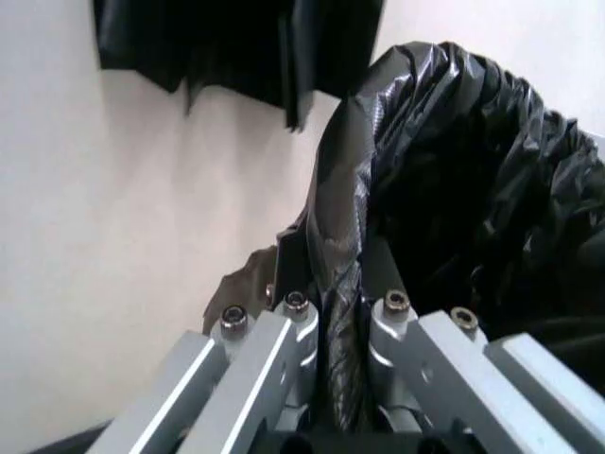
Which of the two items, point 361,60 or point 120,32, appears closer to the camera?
point 120,32

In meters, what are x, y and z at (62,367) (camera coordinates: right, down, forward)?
(-0.279, 0.120, 0.353)

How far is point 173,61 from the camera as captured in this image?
0.288 meters

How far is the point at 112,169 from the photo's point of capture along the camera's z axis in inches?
12.19

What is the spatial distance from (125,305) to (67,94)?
18.8 cm

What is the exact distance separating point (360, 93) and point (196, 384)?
0.331 ft

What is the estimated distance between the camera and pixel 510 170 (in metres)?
0.173

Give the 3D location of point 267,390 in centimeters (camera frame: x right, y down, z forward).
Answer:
(-0.8, 2.7, 6.9)

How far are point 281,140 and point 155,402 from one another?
35.8 cm

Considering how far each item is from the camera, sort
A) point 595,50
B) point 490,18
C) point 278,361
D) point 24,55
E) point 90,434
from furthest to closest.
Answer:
point 595,50
point 490,18
point 90,434
point 24,55
point 278,361

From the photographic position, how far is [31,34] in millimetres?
243

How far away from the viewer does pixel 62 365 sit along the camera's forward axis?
0.353 metres

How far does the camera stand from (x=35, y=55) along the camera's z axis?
24.8cm

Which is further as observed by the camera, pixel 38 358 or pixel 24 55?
pixel 38 358

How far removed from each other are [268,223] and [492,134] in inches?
12.35

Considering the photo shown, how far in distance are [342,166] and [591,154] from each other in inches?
6.65

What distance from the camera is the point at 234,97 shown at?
1.154 feet

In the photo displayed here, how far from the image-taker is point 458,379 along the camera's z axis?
6.4 cm

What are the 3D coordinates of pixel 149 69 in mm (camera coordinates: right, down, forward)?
(-140, -113, 281)

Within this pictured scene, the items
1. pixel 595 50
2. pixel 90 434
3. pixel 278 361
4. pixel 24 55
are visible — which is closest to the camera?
pixel 278 361

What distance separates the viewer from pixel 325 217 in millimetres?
107

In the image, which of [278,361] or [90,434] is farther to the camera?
[90,434]

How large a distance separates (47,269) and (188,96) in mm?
197
